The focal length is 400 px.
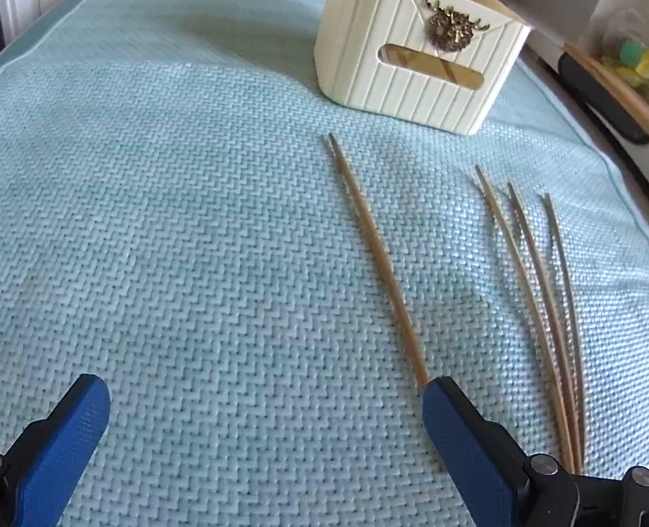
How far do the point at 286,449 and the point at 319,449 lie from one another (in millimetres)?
15

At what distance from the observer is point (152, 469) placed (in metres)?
0.133

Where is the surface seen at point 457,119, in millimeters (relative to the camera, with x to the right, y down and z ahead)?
(124, -129, 336)

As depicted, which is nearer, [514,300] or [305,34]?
[514,300]

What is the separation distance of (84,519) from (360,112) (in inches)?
13.36

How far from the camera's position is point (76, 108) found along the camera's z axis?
24.8 cm

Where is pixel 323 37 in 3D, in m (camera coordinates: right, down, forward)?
(0.005, -0.211, 0.335)

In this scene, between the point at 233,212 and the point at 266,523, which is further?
the point at 233,212

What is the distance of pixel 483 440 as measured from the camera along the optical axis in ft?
0.268

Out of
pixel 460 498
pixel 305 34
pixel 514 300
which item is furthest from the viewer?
pixel 305 34

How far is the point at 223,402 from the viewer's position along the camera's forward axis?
15.9cm

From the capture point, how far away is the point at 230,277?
19.7 cm

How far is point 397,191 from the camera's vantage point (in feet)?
0.890

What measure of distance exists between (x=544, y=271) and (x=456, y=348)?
0.109 metres

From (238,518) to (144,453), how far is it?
46mm

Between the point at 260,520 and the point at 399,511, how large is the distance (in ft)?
0.196

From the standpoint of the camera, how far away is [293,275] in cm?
20.8

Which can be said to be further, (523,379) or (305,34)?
(305,34)

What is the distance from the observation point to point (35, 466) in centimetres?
5.8

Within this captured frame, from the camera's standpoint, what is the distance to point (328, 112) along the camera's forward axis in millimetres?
315

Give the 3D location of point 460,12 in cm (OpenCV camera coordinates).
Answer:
(11.1, -18.9, 25.1)

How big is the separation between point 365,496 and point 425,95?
300mm

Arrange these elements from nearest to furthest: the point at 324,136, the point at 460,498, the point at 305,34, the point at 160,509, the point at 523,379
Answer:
the point at 160,509, the point at 460,498, the point at 523,379, the point at 324,136, the point at 305,34
